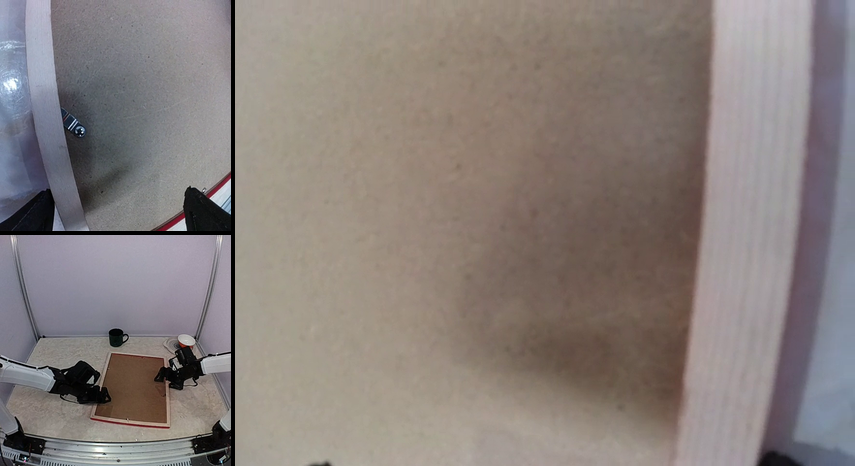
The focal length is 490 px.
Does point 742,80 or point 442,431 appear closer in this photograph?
point 742,80

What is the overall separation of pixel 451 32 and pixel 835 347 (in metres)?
0.116

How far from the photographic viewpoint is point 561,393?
122 mm

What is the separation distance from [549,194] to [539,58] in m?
0.032

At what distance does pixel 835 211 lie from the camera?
0.089 m

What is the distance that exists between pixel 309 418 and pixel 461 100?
136 millimetres

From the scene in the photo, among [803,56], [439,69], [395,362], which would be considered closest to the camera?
[803,56]

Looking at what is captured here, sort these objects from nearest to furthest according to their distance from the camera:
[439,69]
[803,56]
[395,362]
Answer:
[803,56] < [439,69] < [395,362]

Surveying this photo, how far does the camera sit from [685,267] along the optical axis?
103 millimetres

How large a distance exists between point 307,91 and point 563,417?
4.85 inches

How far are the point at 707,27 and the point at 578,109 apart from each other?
0.033 m

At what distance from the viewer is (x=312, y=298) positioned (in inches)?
6.34

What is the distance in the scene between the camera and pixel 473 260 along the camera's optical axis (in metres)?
0.128

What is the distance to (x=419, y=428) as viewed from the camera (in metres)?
0.147

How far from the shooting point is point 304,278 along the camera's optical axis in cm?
16.1

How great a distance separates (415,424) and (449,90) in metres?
0.101

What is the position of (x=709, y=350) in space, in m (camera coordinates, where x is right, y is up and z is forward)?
(0.036, -0.025, 0.099)

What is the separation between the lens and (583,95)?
0.109 meters

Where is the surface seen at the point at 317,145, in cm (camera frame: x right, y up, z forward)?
(-6.9, 2.7, 14.5)

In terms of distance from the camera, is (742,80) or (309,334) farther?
(309,334)

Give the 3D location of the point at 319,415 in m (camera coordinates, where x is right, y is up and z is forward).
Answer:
(-0.083, -0.069, 0.171)

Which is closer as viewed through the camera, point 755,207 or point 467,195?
point 755,207

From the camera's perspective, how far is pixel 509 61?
0.381 feet
